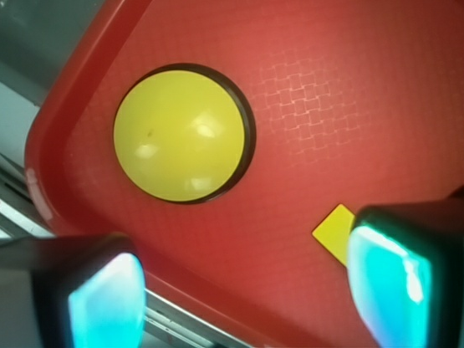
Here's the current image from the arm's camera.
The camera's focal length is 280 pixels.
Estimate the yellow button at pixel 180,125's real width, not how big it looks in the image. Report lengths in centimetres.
Somewhere near 7.1 cm.

